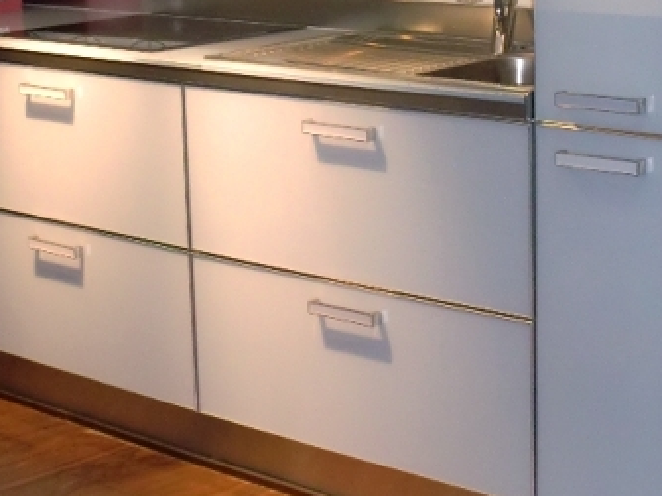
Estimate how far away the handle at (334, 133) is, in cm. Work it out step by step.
Edges: (300, 129), (377, 137)
Actual size ≈ 14.5 cm
Size in the image = √((377 - 300)² + (137 - 129)²) = 77 px
Focal length ≈ 1790 px
Distance from the camera = focal length × actual size / size in the image = 1790 × 14.5 / 77 = 337.1 cm
